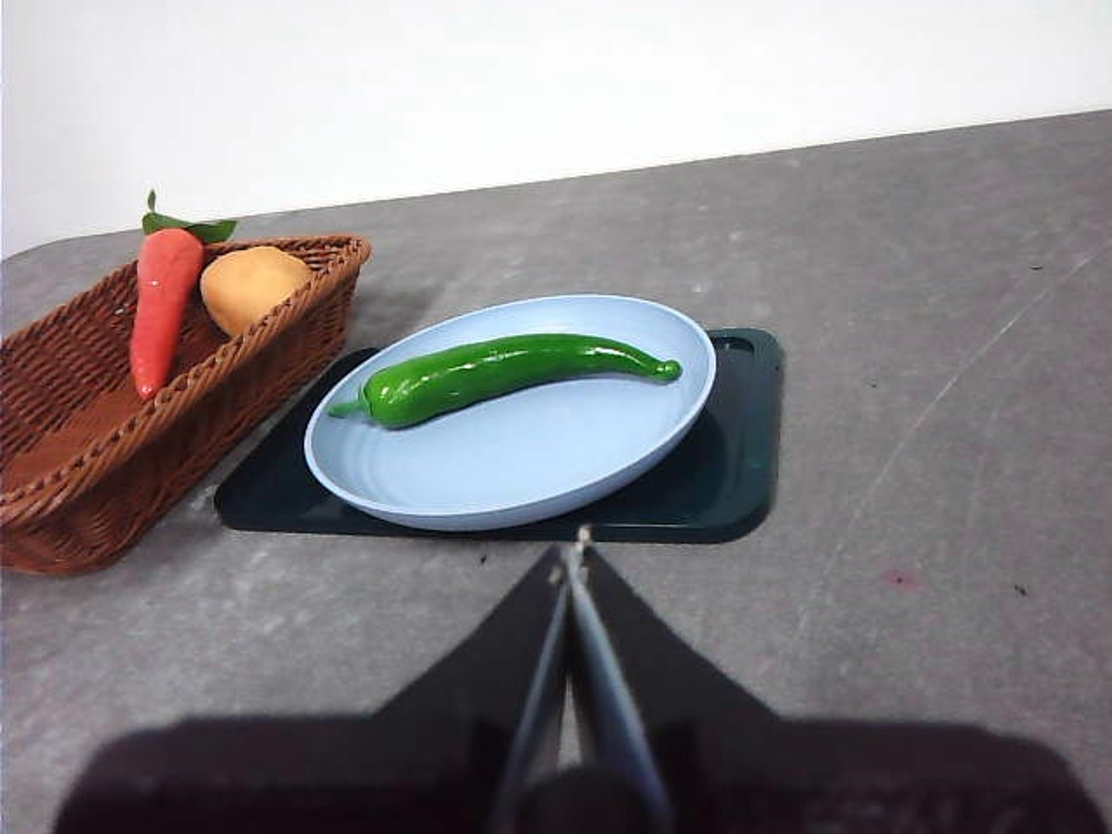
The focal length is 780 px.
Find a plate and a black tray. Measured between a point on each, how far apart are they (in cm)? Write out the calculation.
Plate: at (527, 456), depth ≈ 36.9 cm
Black tray: at (708, 494), depth ≈ 32.3 cm
Gap in the image plane ≈ 7.8 cm
Depth gap = 36.9 - 32.3 = 4.6 cm
Straight-line distance = sqrt(gap in the image plane^2 + depth gap^2) = sqrt(7.8^2 + 4.6^2) = 9.1 cm
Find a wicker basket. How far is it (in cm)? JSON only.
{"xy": [98, 461], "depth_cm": 32.6}
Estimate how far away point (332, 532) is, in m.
0.36
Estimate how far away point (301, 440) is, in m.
0.43
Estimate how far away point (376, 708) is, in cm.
26.9
